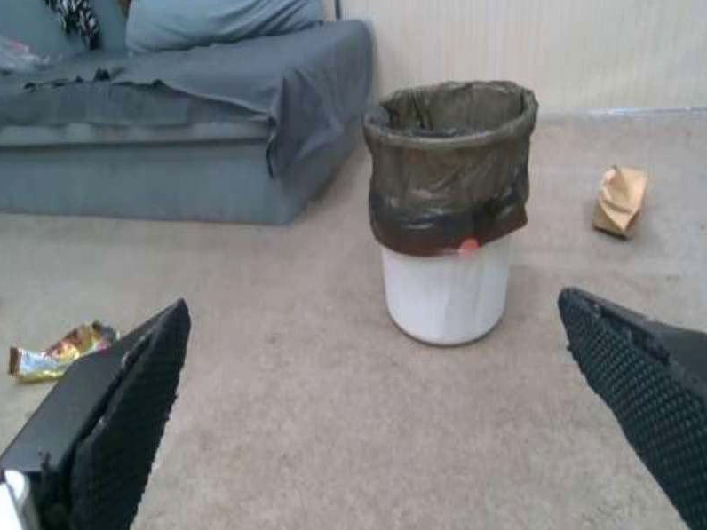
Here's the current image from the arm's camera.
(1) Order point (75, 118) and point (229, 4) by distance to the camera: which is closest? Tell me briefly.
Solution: Of the two, point (75, 118) and point (229, 4), the one nearest the camera is point (75, 118).
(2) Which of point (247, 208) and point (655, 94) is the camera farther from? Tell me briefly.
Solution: When point (247, 208) and point (655, 94) are compared by camera distance, the farther is point (655, 94).
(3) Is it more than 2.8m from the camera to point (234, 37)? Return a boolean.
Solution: false
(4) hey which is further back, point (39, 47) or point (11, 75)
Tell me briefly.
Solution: From the camera's viewpoint, the farther of point (39, 47) and point (11, 75) is point (39, 47).
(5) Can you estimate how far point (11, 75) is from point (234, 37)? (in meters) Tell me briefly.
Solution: As the crow flies, point (234, 37) to point (11, 75) is 0.71m.
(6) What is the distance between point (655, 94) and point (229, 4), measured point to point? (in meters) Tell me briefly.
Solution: The vector from point (655, 94) to point (229, 4) has a length of 1.41m.
